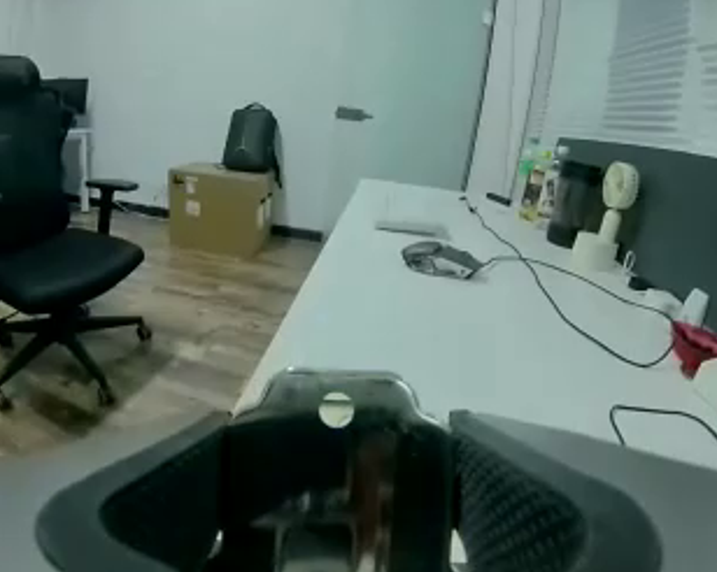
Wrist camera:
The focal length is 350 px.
Estimate depth: the surface at (x=187, y=49). [meters]
roughly 2.24 metres
How far away from the viewer does the surface at (x=203, y=112) sit? [meters]
roughly 2.44 metres
Which sits further from the lens, the surface at (x=410, y=131) or the surface at (x=268, y=326)?
the surface at (x=410, y=131)
Would you say the surface at (x=143, y=238) lies more than 3.4 metres from where the camera is? Write 1 for yes and 0 for no.
0
What is the depth value of the surface at (x=122, y=231)? [meters]
roughly 2.48 metres
Measure how far the surface at (x=122, y=231) and the surface at (x=203, y=112) are from each other. [meters]
roughly 1.18 metres
